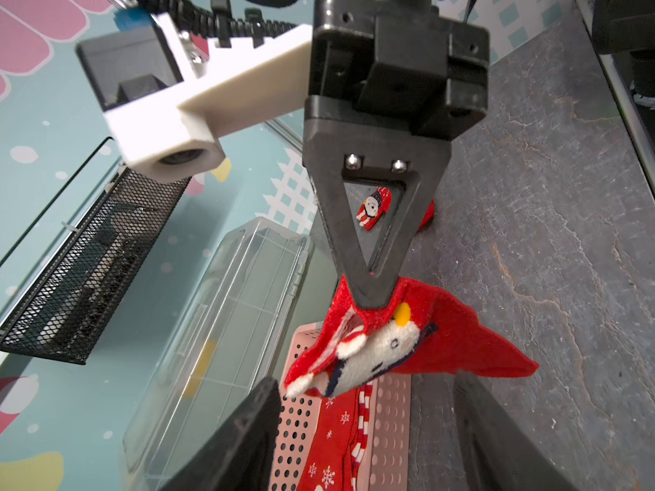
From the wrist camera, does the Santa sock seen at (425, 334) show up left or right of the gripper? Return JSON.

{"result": "right"}

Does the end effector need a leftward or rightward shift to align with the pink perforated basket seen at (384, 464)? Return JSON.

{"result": "right"}

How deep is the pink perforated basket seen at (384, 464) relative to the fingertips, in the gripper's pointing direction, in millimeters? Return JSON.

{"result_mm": 100}

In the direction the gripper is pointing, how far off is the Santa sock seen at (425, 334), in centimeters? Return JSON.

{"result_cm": 6.2}

